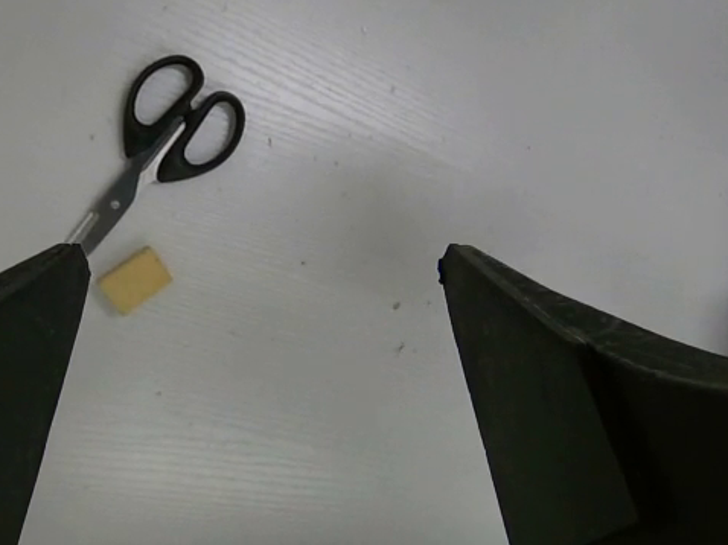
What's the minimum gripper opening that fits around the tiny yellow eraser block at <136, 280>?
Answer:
Roughly 2.2 cm
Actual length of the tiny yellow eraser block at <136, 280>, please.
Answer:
Roughly 3.2 cm
